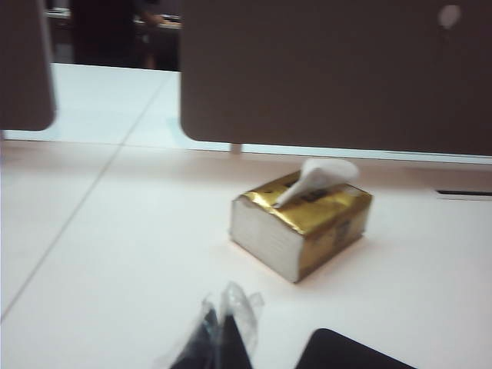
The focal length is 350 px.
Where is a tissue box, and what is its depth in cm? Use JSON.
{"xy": [294, 237], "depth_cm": 32.6}
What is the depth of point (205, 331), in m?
0.09
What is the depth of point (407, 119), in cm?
61.9
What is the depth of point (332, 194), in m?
0.39
